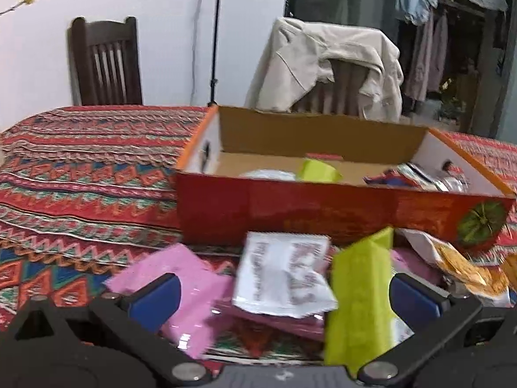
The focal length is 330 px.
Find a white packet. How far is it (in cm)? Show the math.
Pixel: (277, 280)
Edge pixels: (237, 273), (324, 277)
Apparent size = √((324 − 237)² + (277 − 273)²) = 87 px
Physical size ≈ 5.7 cm
Depth = focal length × physical size / apparent size = 330 × 5.7 / 87 = 21.6 cm
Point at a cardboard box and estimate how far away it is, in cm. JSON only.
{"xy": [219, 206], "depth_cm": 25.8}
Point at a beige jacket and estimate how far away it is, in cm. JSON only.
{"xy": [299, 50], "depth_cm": 112.6}
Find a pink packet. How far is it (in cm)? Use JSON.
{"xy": [194, 325], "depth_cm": 19.0}
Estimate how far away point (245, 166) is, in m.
0.435
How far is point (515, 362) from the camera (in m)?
0.052
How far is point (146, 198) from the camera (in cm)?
33.7
